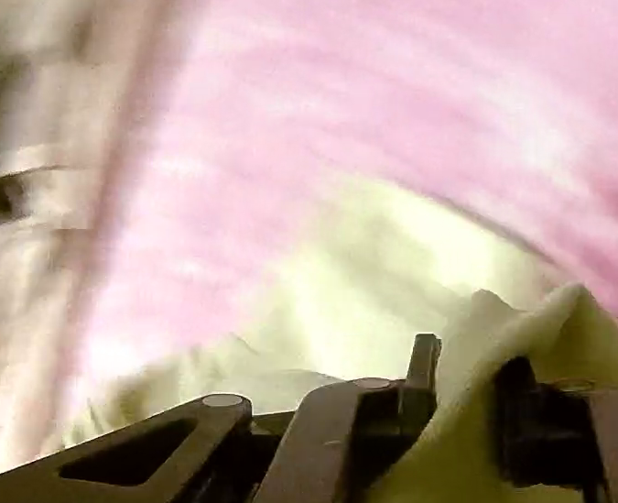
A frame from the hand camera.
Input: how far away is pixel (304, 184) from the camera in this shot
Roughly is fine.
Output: Around 0.50 meters
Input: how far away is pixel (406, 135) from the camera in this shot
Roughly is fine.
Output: Around 0.43 meters
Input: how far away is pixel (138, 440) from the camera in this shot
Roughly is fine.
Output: Around 0.09 meters
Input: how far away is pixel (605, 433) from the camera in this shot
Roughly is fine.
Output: Around 0.08 meters
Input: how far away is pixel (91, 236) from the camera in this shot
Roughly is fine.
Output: Around 0.75 meters
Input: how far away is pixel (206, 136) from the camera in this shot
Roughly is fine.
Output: Around 0.65 meters
